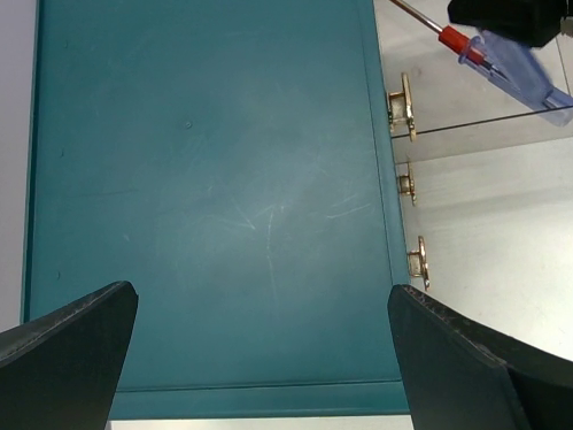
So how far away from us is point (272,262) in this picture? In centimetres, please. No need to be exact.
23 centimetres or so.
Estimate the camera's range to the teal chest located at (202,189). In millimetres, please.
Depth: 255 millimetres.
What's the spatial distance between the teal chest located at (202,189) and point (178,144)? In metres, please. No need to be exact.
Best guess: 0.03 metres.
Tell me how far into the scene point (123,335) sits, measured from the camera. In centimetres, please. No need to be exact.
14 centimetres.
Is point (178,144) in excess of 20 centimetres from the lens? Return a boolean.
True
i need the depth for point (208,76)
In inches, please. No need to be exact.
11 inches or so.
